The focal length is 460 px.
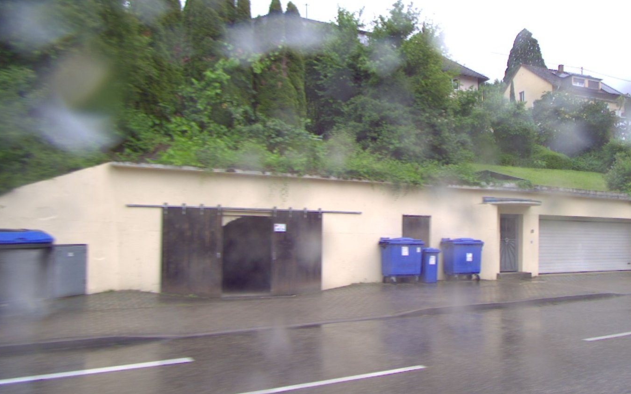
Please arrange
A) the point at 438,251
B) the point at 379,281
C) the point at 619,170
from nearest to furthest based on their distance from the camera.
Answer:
the point at 379,281 → the point at 438,251 → the point at 619,170

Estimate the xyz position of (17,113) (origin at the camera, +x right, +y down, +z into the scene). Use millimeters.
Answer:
(-5760, -1553, 9562)

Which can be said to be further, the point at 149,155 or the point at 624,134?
the point at 624,134

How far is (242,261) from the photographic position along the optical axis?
1960 centimetres

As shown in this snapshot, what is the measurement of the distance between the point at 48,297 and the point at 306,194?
6638mm

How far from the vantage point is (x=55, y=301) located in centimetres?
924

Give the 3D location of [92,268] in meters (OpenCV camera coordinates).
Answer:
(-5.15, 1.60, 11.08)

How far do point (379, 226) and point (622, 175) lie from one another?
509 inches

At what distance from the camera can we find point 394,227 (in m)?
14.2

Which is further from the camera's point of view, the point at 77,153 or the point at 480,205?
the point at 480,205

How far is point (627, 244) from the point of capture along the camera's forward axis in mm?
19045

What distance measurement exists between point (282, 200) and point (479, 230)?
6817 mm

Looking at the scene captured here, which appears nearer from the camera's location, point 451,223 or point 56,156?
point 56,156

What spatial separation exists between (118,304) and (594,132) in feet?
129

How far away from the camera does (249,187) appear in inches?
505

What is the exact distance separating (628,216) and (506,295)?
37.7 ft

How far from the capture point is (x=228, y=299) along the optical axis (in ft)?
32.3

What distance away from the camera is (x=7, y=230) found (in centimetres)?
837

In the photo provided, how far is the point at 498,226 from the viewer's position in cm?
1649

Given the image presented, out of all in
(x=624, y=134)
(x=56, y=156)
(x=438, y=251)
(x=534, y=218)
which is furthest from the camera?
(x=624, y=134)

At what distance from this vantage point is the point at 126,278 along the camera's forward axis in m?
11.7

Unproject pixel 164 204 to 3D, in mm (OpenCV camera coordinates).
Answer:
(-3832, 199, 12116)

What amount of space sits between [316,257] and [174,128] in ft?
18.9
